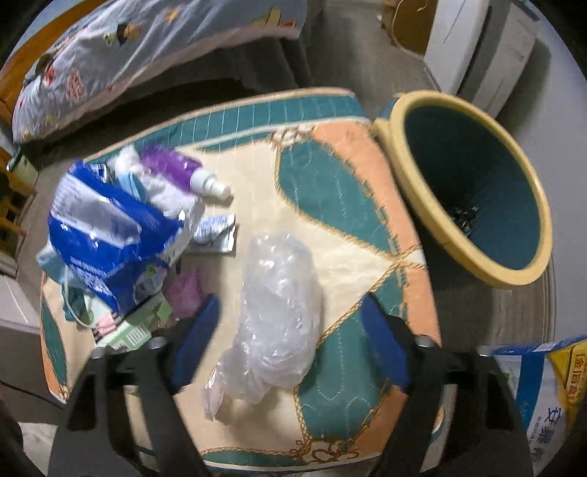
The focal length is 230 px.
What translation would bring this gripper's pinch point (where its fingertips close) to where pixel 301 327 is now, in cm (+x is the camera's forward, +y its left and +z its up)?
(-0.9, -0.5, -1.2)

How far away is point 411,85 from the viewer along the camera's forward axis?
0.63 m

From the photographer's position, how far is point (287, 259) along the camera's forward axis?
5.03 inches

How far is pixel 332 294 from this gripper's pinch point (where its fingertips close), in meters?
0.05

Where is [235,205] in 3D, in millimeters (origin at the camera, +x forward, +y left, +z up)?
(196, 49, 31)

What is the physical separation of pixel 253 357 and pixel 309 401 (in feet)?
0.23

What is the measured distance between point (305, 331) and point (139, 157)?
242 mm

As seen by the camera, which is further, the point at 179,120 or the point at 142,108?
the point at 142,108

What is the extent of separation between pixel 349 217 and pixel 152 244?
15.0cm

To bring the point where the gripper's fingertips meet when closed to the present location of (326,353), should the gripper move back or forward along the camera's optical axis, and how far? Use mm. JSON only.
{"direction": "forward", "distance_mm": 19}

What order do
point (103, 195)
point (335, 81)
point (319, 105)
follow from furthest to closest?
point (335, 81), point (319, 105), point (103, 195)

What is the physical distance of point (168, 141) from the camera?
23.5cm

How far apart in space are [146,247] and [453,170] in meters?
0.42

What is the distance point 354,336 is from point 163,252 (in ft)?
0.47

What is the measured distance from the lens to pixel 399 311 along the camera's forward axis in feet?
0.50

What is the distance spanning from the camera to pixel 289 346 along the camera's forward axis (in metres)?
0.12

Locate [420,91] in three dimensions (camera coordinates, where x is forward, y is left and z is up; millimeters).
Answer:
(205, -166, 190)

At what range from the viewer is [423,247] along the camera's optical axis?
173mm

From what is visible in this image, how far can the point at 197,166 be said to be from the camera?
192 mm

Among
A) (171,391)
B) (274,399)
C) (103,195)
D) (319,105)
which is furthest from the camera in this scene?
(319,105)

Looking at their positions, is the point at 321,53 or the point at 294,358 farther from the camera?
the point at 321,53

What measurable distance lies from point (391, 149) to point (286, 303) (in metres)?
0.16

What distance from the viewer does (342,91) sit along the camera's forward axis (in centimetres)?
24.5

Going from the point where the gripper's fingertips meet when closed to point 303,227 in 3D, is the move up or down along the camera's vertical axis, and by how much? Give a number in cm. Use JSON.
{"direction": "up", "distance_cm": 4.7}

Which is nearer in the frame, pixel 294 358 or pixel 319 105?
pixel 294 358

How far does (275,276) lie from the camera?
126mm

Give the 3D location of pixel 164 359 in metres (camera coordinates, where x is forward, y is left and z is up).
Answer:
(0.066, 0.047, -0.044)
